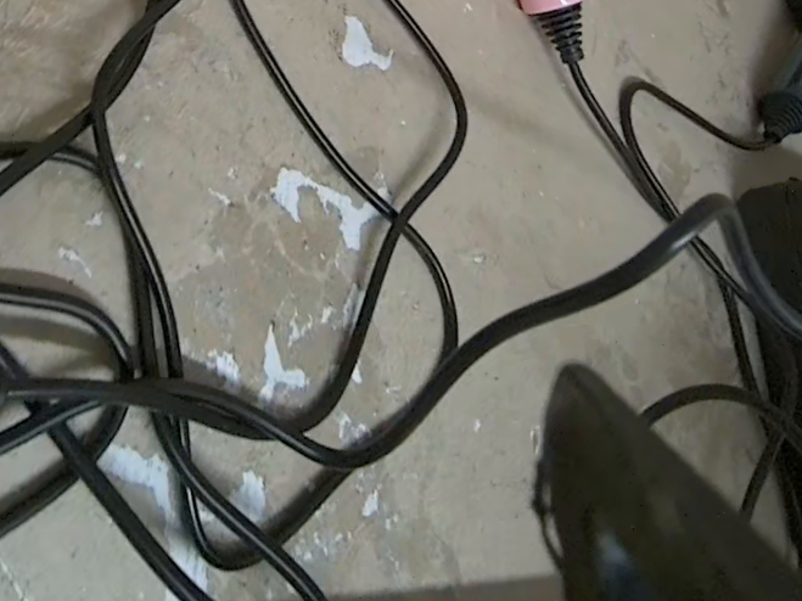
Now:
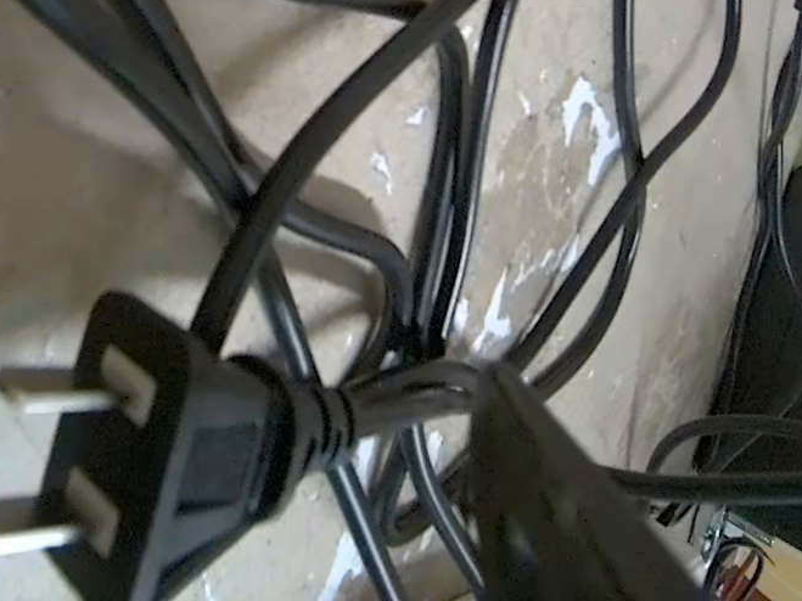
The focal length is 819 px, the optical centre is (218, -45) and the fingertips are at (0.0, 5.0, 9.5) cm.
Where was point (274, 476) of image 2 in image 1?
out of view
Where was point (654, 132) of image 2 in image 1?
[407, 193]
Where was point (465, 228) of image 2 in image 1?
[168, 287]
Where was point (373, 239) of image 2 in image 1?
[71, 301]
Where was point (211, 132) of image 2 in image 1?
out of view
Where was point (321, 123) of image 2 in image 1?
out of view
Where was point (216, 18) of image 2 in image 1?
out of view
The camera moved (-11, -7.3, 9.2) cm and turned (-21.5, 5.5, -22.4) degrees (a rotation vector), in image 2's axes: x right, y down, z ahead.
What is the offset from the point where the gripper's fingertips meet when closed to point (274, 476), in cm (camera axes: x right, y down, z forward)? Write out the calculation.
Match in image 1: out of view, so can't triangulate
Estimated depth ~ 10.1 cm
Right of the camera ~ 0.7 cm
Down from the camera ~ 6.0 cm
Offset = (right, down, depth) - fingertips = (0.7, 6.0, 10.1) - (0.0, 5.0, 9.5) = (0.7, 1.0, 0.6) cm
Is that point where the fingertips would close? maybe
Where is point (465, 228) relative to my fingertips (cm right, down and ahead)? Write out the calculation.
Match in image 1: (168, 287)
Lens distortion: small
Without the rotation = (168, 287) rotated by (21.5, -5.5, 22.4) degrees = (36, -83)
Parallax in x = 36 - 465 = -429 px
Pixels from centre = 36 - 218 = -182 px
Depth = (focal length * move right - pixels from centre * move ahead) / parallax = (819 * (-11) - (-182) * 9.2) / (-429) = (-9009 - (-1674.4)) / (-429) = -7334.6 / (-429) = 17.1 cm
Right of the camera ~ 5.2 cm
Down from the camera ~ 5.3 cm
Offset = (right, down, depth) - fingertips = (5.2, 5.3, 17.1) - (0.0, 5.0, 9.5) = (5.2, 0.3, 7.6) cm
Is that point where the fingertips would close? no
